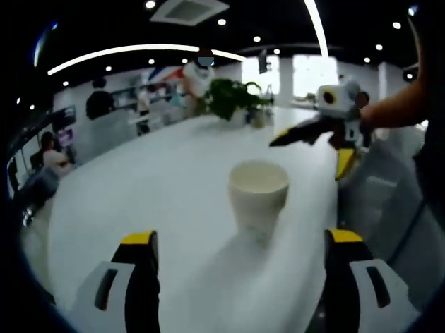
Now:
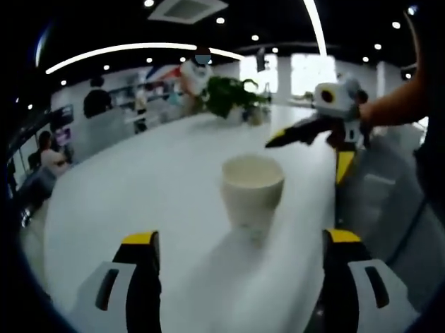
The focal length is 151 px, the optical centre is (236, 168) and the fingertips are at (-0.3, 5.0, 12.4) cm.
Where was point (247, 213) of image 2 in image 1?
[254, 216]
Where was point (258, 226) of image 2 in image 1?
[264, 228]
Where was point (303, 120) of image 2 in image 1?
[306, 121]
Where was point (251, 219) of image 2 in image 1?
[257, 222]
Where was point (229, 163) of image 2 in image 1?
[235, 169]
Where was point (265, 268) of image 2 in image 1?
[270, 268]
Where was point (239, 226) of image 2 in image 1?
[245, 229]
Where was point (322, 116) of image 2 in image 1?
[324, 117]
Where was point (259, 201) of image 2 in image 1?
[265, 205]
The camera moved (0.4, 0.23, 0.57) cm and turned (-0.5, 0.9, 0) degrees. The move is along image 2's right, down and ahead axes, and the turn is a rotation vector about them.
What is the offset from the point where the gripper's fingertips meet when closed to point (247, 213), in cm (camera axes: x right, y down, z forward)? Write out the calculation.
Same point in image 1: (254, 216)
Lens distortion: small
With the camera's turn undone = (254, 216) rotated by (0.5, -0.9, 0) degrees = (252, 214)
Parallax in x = 252 − 247 = 5 px, too small to triangulate
Depth ≈ 15.5 cm
Right of the camera = (x − centre x) × depth ÷ focal length = (247 − 236) × 15.5 ÷ 151 = 1.1 cm
Down from the camera = (y − centre y) × depth ÷ focal length = (213 − 168) × 15.5 ÷ 151 = 4.6 cm
From the fingertips = (right, down, depth) − fingertips = (1.1, 4.6, 15.5) − (-0.3, 5.0, 12.4) = (1.4, -0.4, 3.1) cm
Between the fingers? no
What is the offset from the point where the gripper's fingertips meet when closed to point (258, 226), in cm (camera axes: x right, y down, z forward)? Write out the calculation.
Same point in image 1: (264, 228)
Lens distortion: small
With the camera's turn undone = (264, 228) rotated by (0.5, -0.9, 0) degrees = (261, 226)
Parallax in x = 261 − 258 = 3 px, too small to triangulate
Depth ≈ 16.9 cm
Right of the camera ≈ 2.6 cm
Down from the camera ≈ 6.9 cm
From the fingertips = (right, down, depth) − fingertips = (2.6, 6.9, 16.9) − (-0.3, 5.0, 12.4) = (2.9, 1.9, 4.5) cm
Between the fingers? no
